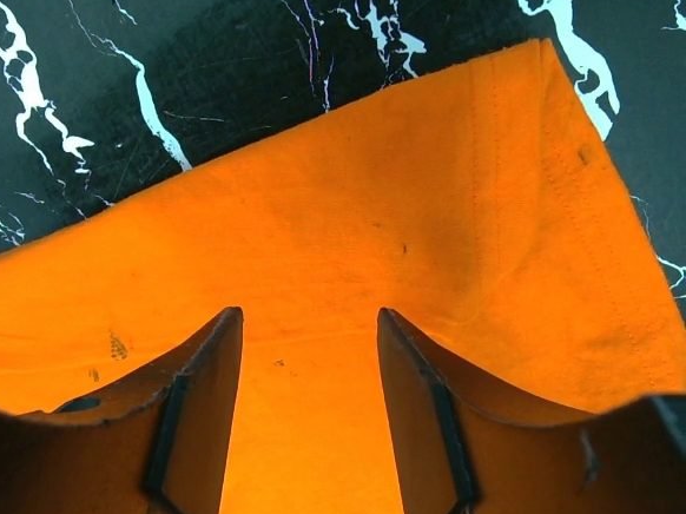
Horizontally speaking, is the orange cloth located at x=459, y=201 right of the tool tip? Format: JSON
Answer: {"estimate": true}
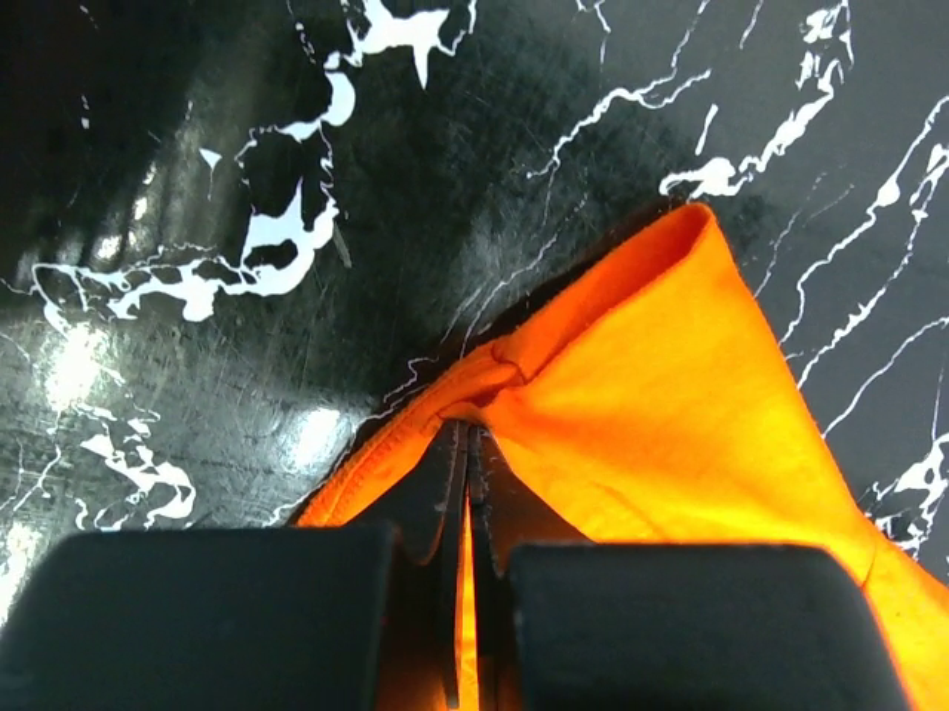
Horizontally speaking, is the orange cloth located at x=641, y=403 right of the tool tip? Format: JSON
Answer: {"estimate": true}
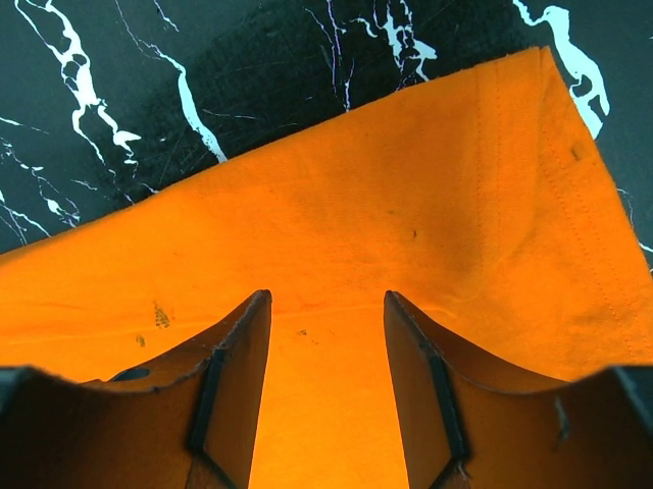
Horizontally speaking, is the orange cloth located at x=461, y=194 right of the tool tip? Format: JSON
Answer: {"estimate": true}
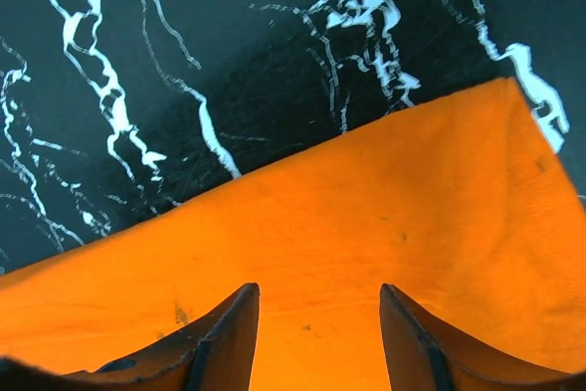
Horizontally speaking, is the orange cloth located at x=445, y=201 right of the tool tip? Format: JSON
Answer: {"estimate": true}
